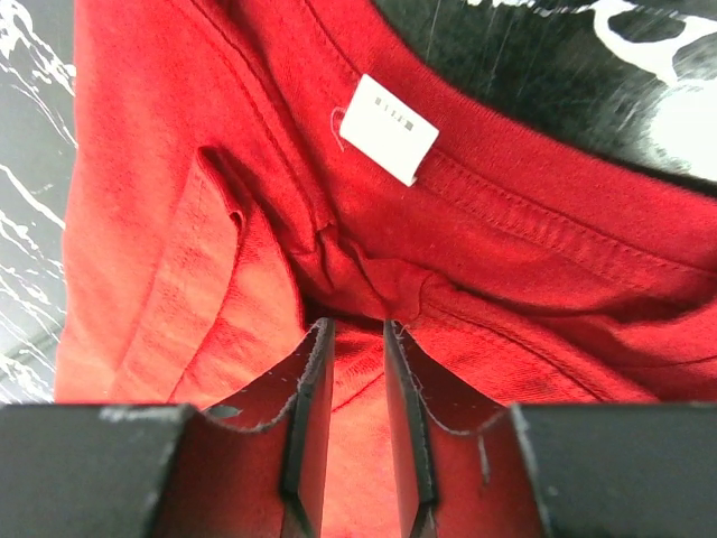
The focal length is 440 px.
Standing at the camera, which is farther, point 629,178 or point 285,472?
point 629,178

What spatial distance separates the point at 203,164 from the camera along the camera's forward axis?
14.0cm

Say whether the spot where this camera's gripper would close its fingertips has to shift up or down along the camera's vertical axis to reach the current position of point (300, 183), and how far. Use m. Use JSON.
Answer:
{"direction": "up", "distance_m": 0.048}

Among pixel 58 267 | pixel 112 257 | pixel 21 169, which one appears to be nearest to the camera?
pixel 112 257

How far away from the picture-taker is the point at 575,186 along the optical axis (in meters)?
0.11

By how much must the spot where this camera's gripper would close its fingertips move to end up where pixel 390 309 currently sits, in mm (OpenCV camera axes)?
(11, -7, 2)

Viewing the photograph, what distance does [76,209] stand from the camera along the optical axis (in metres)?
0.18

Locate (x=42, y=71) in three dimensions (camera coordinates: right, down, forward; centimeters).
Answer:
(-13.6, -8.6, 18.4)

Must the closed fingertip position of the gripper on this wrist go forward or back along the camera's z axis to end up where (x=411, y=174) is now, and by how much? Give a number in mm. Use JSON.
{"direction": "back", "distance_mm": 28}

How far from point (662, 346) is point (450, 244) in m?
0.06

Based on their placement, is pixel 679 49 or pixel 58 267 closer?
pixel 679 49

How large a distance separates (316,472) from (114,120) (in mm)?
133

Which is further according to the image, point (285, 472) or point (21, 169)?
point (21, 169)

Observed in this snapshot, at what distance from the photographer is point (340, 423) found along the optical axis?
0.20m

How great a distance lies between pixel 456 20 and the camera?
0.11 meters

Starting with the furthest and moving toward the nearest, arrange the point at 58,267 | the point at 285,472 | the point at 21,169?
the point at 58,267, the point at 21,169, the point at 285,472

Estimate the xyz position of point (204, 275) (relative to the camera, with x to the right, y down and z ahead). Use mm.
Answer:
(-61, 1, 168)

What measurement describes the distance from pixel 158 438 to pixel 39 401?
0.50m

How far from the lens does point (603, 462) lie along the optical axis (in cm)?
3.2

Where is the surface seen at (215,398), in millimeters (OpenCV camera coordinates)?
(-72, 61, 214)

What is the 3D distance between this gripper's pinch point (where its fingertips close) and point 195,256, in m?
0.07

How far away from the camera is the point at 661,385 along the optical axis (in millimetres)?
116

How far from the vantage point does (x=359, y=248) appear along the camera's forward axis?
0.478 ft

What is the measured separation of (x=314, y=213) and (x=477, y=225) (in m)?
0.05

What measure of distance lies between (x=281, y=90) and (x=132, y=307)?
0.437ft

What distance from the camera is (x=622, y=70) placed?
98 mm

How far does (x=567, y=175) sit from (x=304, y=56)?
0.08 meters
